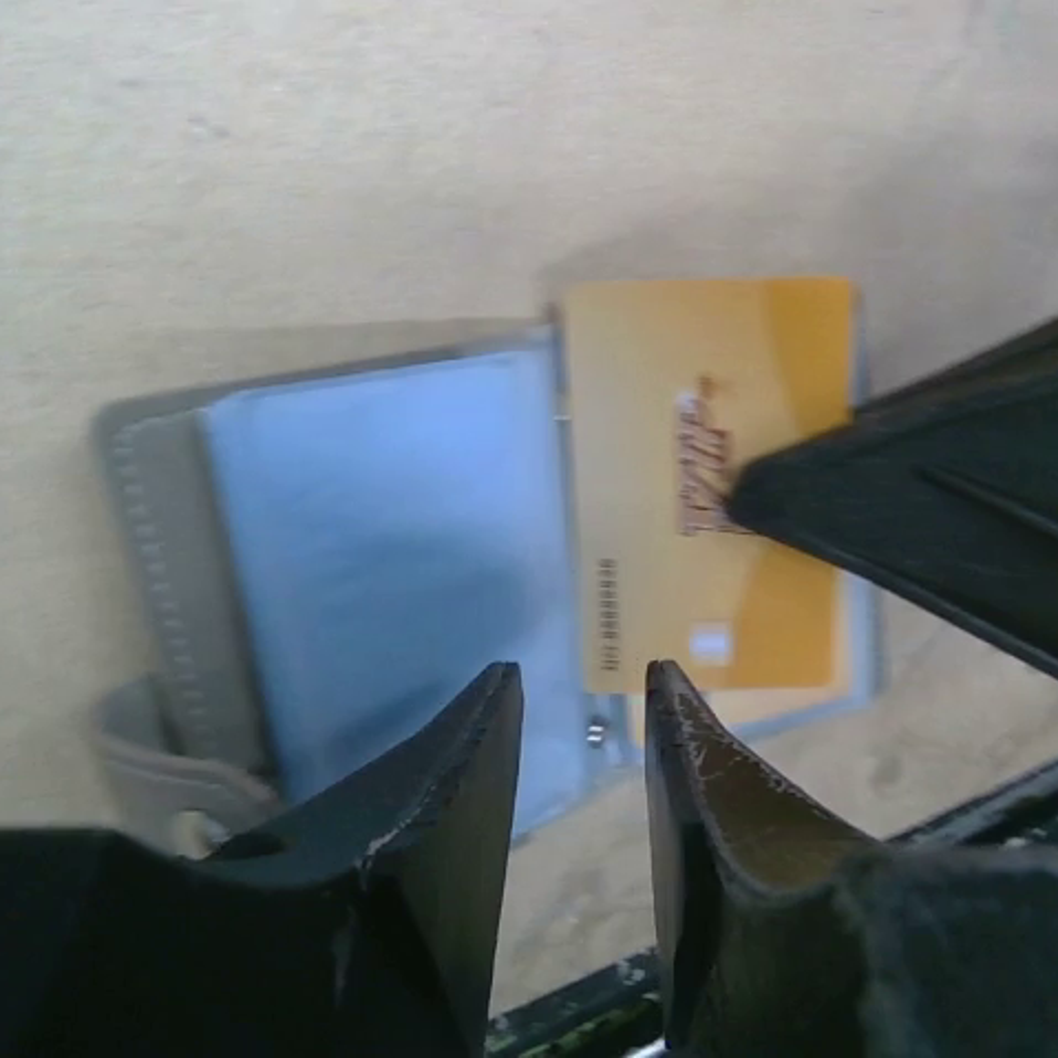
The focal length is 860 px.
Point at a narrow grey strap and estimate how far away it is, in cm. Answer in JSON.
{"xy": [180, 802], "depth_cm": 14.5}
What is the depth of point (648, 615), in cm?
17.7
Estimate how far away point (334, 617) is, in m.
0.138
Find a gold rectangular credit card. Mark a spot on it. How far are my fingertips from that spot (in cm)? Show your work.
Where the fingertips would meet: at (581, 680), depth: about 14.8 cm
Gold rectangular credit card: at (694, 374), depth: about 16.1 cm
Ahead = object depth - fingertip depth = 16.1 - 14.8 = 1.3 cm
Right of the fingertips: about 2.0 cm
Down from the fingertips: about -5.5 cm
Distance = sqrt(ahead^2 + right^2 + down^2) = sqrt(1.3^2 + 2.0^2 + (-5.5)^2) = 6.0 cm
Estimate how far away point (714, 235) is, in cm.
18.5
